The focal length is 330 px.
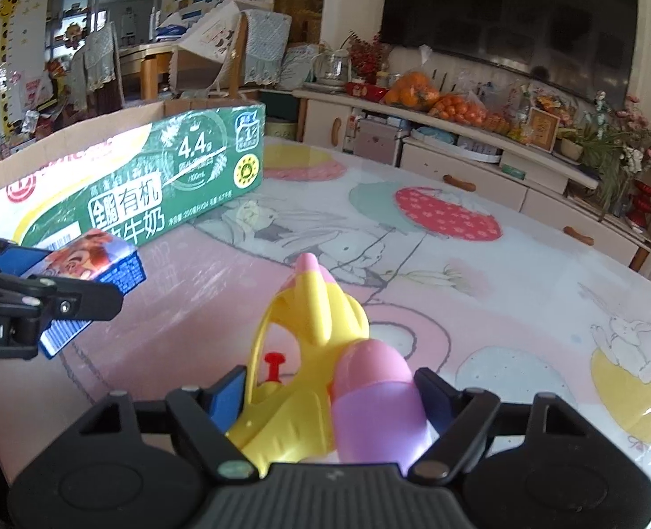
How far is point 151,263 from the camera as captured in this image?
23.7cm

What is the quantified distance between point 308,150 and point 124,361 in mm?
435

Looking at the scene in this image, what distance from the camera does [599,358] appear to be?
0.184 m

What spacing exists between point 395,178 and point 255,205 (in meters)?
0.209

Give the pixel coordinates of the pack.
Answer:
(94,261)

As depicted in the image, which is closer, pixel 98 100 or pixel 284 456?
pixel 284 456

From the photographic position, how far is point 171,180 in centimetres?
25.6

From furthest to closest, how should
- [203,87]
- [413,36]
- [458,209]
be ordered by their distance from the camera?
1. [203,87]
2. [413,36]
3. [458,209]

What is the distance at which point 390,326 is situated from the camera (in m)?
0.201

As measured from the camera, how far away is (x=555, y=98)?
1.018 m

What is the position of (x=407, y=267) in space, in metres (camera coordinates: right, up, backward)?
(0.066, -0.002, -0.260)

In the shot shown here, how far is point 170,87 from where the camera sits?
1471mm

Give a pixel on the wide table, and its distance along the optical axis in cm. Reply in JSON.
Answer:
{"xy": [536, 294], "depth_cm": 24.6}

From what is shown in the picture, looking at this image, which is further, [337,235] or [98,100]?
[98,100]

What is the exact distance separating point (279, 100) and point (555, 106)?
51.72 inches

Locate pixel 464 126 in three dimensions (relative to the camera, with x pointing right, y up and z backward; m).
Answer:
(0.515, 0.534, -1.100)

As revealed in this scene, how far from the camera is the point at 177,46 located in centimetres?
120.9

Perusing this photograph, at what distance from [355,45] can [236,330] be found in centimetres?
171.9

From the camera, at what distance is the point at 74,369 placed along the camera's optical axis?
0.475 feet
